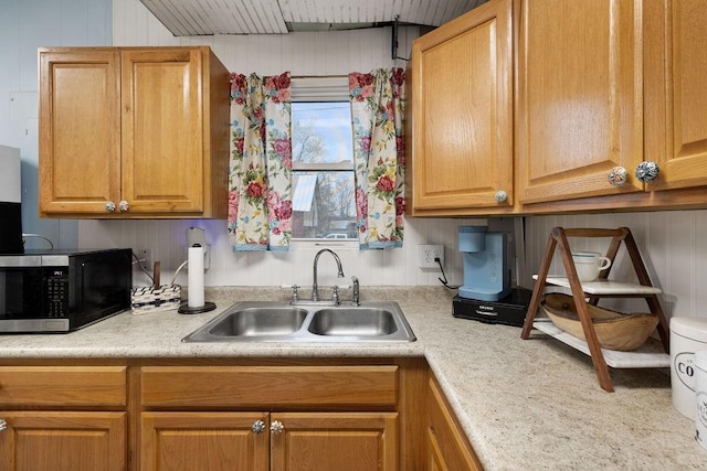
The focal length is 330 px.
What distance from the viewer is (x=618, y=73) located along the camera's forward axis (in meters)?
0.69

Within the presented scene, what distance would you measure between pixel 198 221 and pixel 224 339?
90cm

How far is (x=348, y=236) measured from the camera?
6.15 ft

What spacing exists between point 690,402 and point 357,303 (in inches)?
48.5

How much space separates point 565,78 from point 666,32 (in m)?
0.27

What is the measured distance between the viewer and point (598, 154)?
0.75 m

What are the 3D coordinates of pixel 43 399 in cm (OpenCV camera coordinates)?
(-105, 56, 113)

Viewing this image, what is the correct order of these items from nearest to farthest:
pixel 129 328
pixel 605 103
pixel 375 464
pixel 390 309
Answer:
pixel 605 103 < pixel 375 464 < pixel 129 328 < pixel 390 309

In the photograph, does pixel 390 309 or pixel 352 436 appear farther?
pixel 390 309

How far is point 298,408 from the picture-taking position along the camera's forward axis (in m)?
1.14

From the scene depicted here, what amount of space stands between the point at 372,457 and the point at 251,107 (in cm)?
169

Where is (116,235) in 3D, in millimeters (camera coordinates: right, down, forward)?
(-1317, 0, 1856)

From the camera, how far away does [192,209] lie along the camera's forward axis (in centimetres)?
151

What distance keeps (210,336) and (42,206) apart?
41.2 inches

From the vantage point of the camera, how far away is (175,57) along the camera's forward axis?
1484mm

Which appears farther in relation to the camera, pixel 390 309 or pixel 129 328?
pixel 390 309

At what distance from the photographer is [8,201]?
1.71 meters

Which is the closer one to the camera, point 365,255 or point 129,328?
point 129,328

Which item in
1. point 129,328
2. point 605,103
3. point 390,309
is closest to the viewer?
point 605,103

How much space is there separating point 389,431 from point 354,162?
4.20ft

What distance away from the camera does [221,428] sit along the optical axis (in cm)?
113

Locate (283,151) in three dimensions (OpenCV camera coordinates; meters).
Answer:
(-0.38, -0.45, 1.79)

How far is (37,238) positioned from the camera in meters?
1.89
